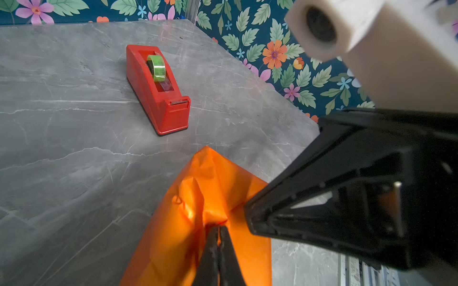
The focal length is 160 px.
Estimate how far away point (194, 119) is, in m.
0.337
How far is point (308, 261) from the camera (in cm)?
26.1
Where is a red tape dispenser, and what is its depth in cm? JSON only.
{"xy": [150, 75], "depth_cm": 26.5}
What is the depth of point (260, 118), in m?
0.437
